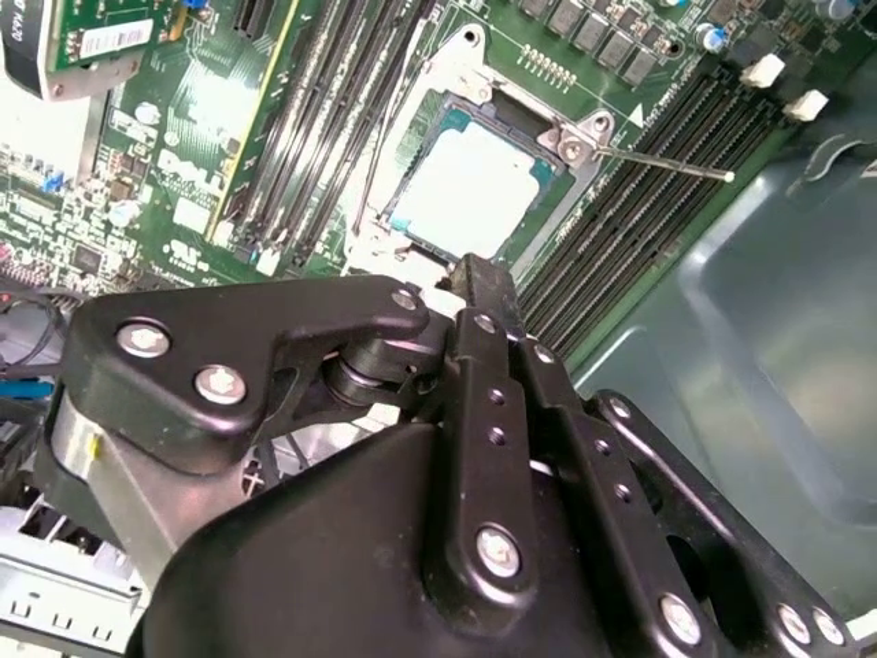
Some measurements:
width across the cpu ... 4.4 centimetres
